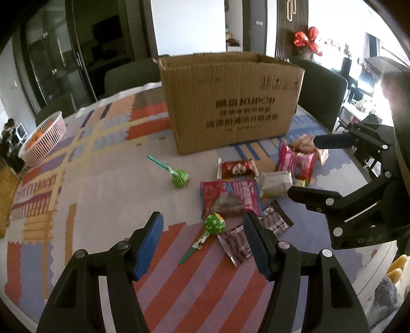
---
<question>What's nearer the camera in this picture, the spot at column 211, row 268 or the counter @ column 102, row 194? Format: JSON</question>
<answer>{"answer": "spot at column 211, row 268"}</answer>
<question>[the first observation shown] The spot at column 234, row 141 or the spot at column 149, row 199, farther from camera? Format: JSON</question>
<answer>{"answer": "spot at column 234, row 141"}</answer>
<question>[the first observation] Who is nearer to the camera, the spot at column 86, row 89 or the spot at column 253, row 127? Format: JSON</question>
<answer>{"answer": "spot at column 253, row 127"}</answer>
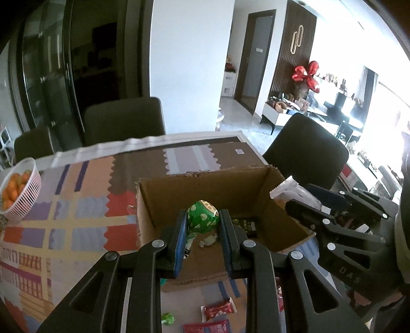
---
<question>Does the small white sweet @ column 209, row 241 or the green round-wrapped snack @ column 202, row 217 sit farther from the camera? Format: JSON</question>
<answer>{"answer": "small white sweet"}</answer>
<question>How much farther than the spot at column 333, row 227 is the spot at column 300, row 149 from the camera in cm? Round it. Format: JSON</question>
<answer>{"answer_cm": 56}</answer>
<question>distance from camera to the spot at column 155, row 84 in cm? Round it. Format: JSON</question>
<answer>{"answer_cm": 103}</answer>
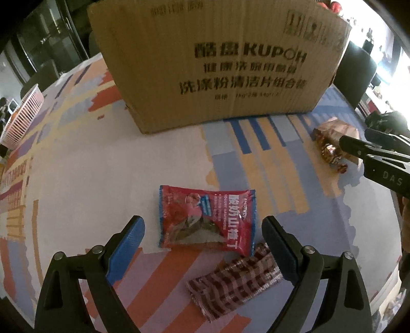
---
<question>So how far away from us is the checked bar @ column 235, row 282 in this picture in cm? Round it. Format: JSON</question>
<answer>{"answer_cm": 10}</answer>
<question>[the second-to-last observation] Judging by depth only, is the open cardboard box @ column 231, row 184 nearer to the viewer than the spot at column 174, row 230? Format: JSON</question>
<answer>{"answer": false}</answer>
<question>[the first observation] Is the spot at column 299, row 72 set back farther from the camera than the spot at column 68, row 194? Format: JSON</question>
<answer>{"answer": false}</answer>
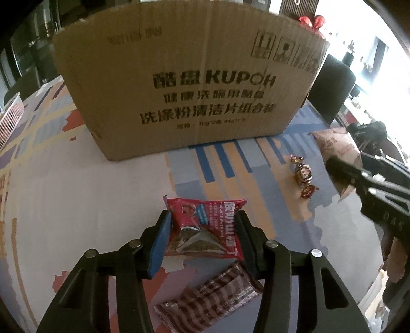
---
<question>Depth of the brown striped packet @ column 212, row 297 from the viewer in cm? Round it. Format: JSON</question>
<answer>{"answer_cm": 10}</answer>
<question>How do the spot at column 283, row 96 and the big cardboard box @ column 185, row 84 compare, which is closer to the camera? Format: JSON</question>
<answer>{"answer": "big cardboard box @ column 185, row 84"}</answer>
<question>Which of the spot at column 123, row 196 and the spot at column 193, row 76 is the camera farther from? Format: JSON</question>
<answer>{"answer": "spot at column 123, row 196"}</answer>
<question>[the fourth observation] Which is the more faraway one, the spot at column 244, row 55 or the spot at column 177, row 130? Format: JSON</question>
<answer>{"answer": "spot at column 177, row 130"}</answer>
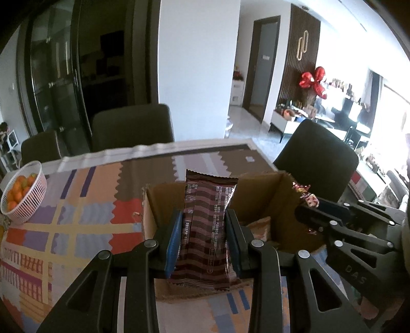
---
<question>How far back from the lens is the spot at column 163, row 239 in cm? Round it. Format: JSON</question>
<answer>{"answer_cm": 8}</answer>
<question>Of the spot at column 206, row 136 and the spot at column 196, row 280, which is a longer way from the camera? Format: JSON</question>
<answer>{"answer": "spot at column 206, row 136"}</answer>
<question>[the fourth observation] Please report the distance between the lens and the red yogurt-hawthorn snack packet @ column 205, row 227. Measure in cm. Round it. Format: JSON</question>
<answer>{"answer_cm": 11}</answer>
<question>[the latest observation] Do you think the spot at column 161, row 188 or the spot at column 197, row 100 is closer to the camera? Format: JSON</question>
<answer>{"answer": "spot at column 161, row 188"}</answer>
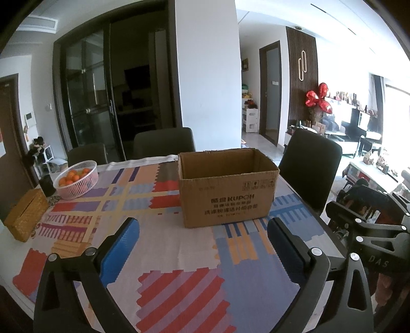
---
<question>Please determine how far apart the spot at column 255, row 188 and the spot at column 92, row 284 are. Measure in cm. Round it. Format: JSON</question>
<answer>{"answer_cm": 34}</answer>
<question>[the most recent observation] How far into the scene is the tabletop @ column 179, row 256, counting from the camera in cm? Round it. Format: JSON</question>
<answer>{"answer_cm": 32}</answer>
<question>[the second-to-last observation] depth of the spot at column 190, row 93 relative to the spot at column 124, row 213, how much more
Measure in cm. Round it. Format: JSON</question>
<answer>{"answer_cm": 81}</answer>
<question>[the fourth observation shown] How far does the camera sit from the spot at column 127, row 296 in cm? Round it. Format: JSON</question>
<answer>{"answer_cm": 4}</answer>
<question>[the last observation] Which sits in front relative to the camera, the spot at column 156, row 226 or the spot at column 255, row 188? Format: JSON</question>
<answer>{"answer": "spot at column 255, row 188"}</answer>
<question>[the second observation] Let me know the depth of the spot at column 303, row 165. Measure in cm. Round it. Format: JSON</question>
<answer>{"answer_cm": 63}</answer>
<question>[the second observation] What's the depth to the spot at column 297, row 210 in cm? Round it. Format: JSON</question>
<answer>{"answer_cm": 12}</answer>
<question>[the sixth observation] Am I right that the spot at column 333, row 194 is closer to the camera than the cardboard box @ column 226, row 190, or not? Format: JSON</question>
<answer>{"answer": false}</answer>
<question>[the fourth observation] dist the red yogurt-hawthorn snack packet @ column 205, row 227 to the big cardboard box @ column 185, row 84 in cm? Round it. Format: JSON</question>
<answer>{"answer_cm": 11}</answer>
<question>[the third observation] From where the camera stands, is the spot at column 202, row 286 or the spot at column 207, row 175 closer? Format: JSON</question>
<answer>{"answer": "spot at column 202, row 286"}</answer>
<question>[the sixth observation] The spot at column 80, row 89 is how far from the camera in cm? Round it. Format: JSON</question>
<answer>{"answer_cm": 119}</answer>
